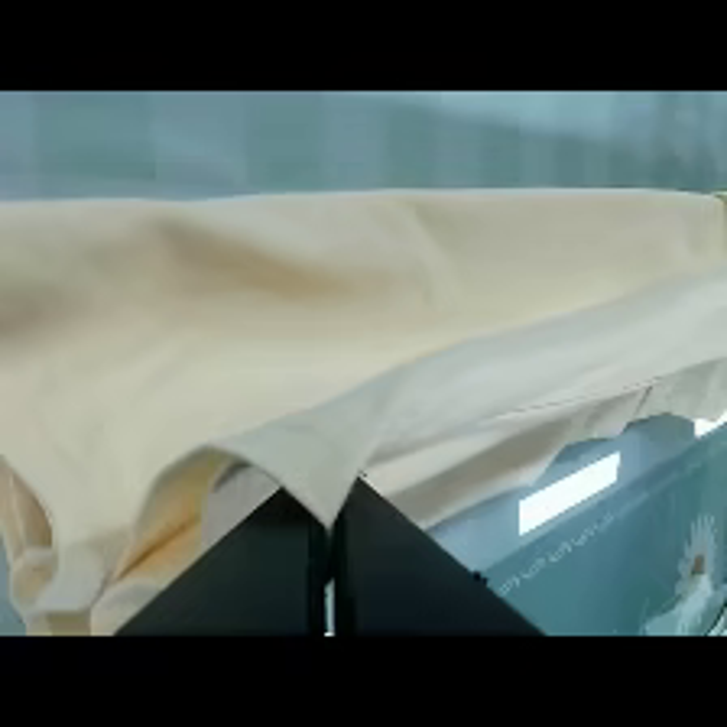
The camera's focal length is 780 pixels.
Calculate the distance from the spot at (212,167) to the spot at (666,602). [meters] Roughly 0.571 meters
What's the range from the camera to the spot at (666,602)? [meters] Roughly 0.658 meters
Depth to the spot at (478,533), please. [meters] Roughly 0.425 meters
